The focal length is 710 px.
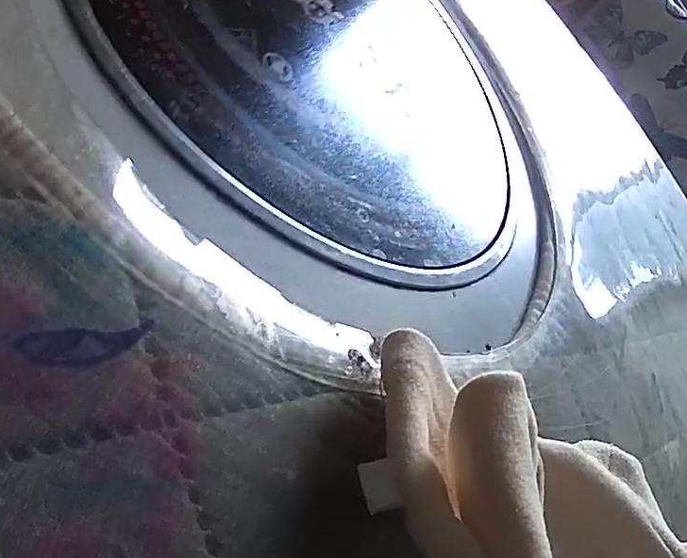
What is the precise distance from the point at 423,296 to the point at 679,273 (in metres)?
0.335

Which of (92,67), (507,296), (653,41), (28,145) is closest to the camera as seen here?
(28,145)

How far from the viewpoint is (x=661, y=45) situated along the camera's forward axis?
5.473 feet

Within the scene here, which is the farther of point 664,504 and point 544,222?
point 544,222

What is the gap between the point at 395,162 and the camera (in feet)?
0.876

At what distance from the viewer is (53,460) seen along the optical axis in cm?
12.1

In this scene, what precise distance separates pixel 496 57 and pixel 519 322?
20.5 centimetres

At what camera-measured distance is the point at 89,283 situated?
0.146 metres

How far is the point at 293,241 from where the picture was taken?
0.204 meters

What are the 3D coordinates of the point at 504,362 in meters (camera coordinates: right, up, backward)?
(0.057, -0.029, -0.242)

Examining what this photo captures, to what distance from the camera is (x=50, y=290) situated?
138mm

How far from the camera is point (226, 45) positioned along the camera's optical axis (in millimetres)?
227

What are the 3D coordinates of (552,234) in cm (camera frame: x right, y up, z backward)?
(10.2, 2.4, -33.6)

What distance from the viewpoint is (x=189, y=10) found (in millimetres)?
221

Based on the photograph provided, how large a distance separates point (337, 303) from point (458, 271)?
0.072 m

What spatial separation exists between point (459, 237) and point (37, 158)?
170 millimetres

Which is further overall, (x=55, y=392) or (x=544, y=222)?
(x=544, y=222)
